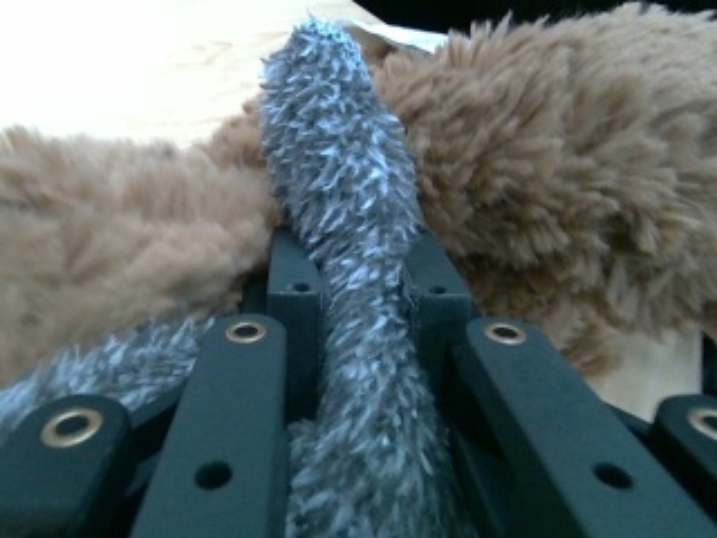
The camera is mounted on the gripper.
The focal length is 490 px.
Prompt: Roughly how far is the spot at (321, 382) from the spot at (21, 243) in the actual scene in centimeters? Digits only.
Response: 6.4

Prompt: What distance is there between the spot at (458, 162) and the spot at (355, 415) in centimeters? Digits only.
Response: 7.7

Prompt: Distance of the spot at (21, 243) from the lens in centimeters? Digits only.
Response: 8.9

